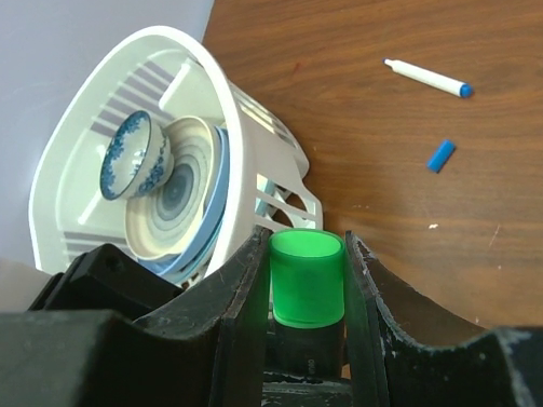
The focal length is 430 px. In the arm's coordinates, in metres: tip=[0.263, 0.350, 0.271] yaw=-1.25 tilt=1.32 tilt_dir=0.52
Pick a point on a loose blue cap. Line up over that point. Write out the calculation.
Loose blue cap: at (442, 154)
Where the gripper would land: (306, 244)
Gap right in the picture ~ -0.030 m (measured in the arm's xy plane; from this camera angle, the point appears right of the landing spot)
Gap up in the picture ~ 0.138 m
Picture right, in the arm's axes = (cos(yaw), sin(yaw)) = (cos(-1.25), sin(-1.25)) = (0.315, -0.949)
Picture up, in the arm's axes = (-sin(yaw), cos(yaw)) = (0.949, 0.315)
Move = gap right * picture right + gap up * picture up = -0.030 * (0.315, -0.949) + 0.138 * (0.949, 0.315) = (0.122, 0.072) m
Target = tip + move = (0.263, 0.350) + (0.122, 0.072) = (0.385, 0.422) m
Length of the move = sqrt(0.122**2 + 0.072**2) = 0.142 m
Lined up before the move (within 0.02 m)? 0.142 >= 0.02, so no
